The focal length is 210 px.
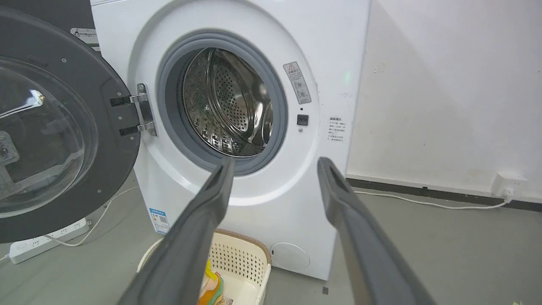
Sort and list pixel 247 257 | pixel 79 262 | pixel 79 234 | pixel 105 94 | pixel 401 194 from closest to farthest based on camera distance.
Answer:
pixel 105 94, pixel 247 257, pixel 79 262, pixel 79 234, pixel 401 194

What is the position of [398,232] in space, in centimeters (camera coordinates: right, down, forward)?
(46.8, 30.5, 74.7)

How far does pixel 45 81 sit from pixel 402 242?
3.421ft

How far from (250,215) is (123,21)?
53.7 cm

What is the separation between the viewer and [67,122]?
376 mm

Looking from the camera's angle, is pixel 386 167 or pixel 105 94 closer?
pixel 105 94

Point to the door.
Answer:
[51,135]

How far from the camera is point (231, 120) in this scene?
2.944ft

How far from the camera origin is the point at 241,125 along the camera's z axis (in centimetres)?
88.6

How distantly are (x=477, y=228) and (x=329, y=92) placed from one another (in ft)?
2.815

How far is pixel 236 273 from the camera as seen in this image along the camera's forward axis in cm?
59.7

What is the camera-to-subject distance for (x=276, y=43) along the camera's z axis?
37.6 cm

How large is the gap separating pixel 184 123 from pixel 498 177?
1186mm

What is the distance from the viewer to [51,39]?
0.368 m

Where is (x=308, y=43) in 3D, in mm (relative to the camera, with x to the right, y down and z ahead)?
(63, -177, 345)

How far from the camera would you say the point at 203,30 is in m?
0.411

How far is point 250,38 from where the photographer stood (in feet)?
1.267

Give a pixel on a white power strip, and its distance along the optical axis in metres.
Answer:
(42, 242), 0.693 metres

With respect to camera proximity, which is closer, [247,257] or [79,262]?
[247,257]
